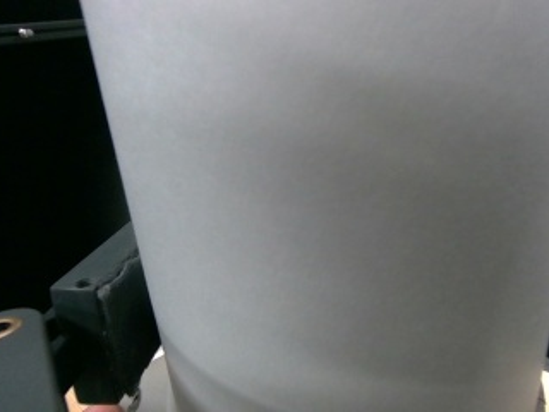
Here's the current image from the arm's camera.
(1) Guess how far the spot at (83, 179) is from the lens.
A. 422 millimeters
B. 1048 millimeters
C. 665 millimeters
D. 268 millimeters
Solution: B.
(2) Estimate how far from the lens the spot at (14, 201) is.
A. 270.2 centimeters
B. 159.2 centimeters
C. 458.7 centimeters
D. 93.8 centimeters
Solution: D.
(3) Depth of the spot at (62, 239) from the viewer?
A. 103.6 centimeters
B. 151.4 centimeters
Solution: A.
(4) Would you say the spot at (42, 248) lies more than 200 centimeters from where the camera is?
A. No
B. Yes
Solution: A.
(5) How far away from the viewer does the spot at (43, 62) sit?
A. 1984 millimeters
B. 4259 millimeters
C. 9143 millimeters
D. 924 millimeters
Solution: D.
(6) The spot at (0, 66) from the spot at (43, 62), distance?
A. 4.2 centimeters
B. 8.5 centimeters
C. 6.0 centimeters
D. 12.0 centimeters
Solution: B.
